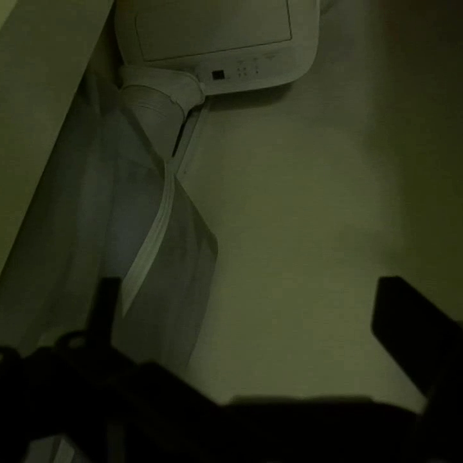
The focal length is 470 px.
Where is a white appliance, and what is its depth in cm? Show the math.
Pixel: (243, 42)
Opposite edges: (119, 47), (316, 47)
Apparent size = 316 - 119 = 197 px
Actual size ≈ 38.9 cm
Depth = focal length * actual size / apparent size = 470 * 38.9 / 197 = 92.8 cm
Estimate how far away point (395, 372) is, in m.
0.706
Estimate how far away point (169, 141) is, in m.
0.951
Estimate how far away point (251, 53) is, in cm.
91.6
